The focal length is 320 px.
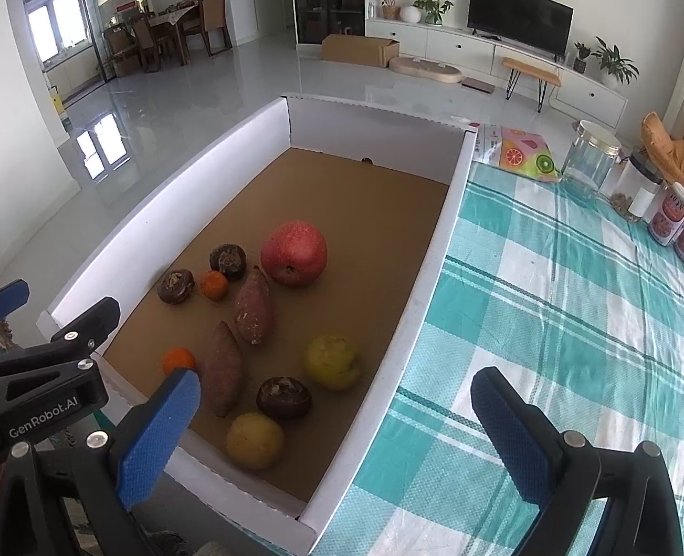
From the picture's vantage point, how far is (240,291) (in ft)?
1.001

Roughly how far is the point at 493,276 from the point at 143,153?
82.17 inches

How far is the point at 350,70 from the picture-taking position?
223.9 cm

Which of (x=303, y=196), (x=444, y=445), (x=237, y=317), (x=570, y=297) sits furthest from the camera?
(x=303, y=196)

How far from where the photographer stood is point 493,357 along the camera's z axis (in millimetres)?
298

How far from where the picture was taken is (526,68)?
1.739m

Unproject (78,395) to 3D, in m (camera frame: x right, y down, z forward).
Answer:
(-0.101, 0.045, 0.087)

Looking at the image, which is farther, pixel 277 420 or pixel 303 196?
pixel 303 196

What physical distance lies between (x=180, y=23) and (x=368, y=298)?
13.570ft

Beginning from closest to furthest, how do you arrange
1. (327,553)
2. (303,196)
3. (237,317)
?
(327,553) < (237,317) < (303,196)

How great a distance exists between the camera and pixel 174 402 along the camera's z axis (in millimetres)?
86

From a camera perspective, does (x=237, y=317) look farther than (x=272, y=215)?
No

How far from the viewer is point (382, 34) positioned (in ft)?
7.412

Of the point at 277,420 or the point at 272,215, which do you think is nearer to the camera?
the point at 277,420

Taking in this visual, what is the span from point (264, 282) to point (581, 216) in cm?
50.9

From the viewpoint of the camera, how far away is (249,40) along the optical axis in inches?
127.99

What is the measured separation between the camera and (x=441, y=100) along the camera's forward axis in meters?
1.859

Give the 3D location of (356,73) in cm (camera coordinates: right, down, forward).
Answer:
(12.1, -160.0, 217.8)

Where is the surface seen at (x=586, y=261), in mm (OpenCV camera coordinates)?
(356, -24, 372)

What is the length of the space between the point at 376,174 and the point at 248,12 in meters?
4.204

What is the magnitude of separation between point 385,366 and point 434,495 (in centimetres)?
14.3

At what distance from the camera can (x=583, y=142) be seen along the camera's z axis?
0.402 m

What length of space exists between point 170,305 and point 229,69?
122.00 inches
